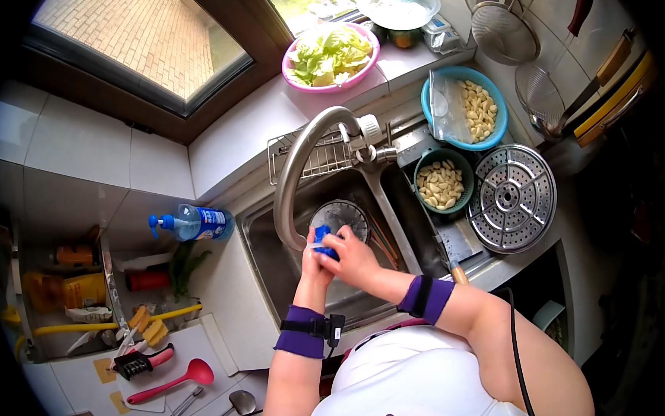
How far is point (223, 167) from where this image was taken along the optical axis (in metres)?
0.571

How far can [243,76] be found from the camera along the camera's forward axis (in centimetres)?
50.1

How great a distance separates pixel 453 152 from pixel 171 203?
3.140 feet

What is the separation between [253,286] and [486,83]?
85.6cm

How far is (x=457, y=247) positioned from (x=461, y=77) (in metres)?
0.443

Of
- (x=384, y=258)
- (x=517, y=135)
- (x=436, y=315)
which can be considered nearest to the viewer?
(x=436, y=315)

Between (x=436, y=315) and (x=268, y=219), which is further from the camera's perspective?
(x=268, y=219)

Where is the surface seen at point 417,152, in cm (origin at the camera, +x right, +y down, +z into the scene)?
(21.9, -14.3, 55.3)

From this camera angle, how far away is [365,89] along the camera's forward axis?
18.67 inches

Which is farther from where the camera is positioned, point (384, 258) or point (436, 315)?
point (384, 258)

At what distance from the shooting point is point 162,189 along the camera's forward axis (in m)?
0.532

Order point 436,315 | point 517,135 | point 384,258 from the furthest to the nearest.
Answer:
1. point 384,258
2. point 517,135
3. point 436,315

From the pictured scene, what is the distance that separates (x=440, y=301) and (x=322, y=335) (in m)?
0.227

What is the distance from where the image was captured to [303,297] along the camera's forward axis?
1.409 ft

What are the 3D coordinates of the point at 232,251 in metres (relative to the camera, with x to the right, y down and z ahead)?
(-0.307, 0.132, 0.648)

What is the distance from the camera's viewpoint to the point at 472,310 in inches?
11.13

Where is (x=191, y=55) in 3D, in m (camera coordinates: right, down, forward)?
(-1.090, -1.173, 1.223)

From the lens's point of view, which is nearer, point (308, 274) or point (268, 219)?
point (308, 274)

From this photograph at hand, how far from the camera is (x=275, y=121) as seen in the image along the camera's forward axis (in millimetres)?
543

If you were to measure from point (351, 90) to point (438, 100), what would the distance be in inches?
8.07

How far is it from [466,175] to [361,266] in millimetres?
391

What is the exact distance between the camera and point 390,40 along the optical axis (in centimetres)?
44.4

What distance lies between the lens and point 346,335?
1.721ft
